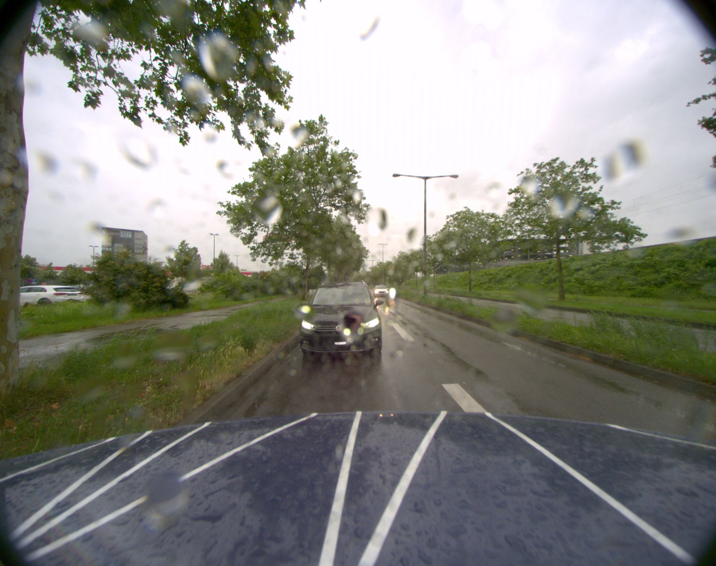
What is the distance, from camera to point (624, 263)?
28.5 meters

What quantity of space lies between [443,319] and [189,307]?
15336 millimetres

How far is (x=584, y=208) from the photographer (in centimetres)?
1610

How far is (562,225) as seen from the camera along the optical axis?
17307 mm

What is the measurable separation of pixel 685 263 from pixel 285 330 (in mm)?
35299

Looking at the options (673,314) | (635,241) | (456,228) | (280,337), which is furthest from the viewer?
(456,228)

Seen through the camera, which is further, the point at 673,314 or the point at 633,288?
the point at 633,288

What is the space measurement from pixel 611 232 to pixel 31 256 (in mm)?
61128

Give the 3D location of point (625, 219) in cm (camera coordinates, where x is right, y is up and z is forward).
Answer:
(1754, 435, 1657)

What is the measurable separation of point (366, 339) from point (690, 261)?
3347 cm

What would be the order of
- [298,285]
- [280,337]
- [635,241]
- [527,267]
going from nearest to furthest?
[280,337], [635,241], [298,285], [527,267]

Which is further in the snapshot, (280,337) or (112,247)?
(112,247)

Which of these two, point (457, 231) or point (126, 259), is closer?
point (126, 259)

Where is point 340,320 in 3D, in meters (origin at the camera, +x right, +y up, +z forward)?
(-0.39, -0.73, 5.33)

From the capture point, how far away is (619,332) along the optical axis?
582 centimetres

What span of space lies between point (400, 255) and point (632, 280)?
54051 mm

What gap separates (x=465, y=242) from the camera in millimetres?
35355

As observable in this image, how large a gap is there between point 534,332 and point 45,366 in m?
9.44

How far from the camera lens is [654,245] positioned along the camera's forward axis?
99.2 ft

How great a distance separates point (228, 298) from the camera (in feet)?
71.1

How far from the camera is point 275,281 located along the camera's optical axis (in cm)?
3316

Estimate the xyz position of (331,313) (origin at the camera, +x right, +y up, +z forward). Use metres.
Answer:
(-0.64, -0.61, 5.65)

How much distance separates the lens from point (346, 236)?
29863mm
